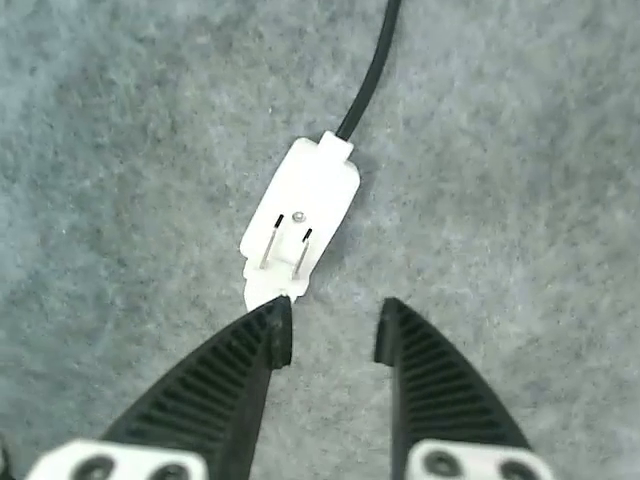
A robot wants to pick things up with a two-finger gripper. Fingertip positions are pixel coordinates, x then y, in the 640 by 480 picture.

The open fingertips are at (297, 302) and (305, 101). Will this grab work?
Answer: Yes

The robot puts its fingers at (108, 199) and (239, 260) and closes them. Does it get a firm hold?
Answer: No

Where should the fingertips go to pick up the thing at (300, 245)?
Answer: [[236, 185], [355, 240]]

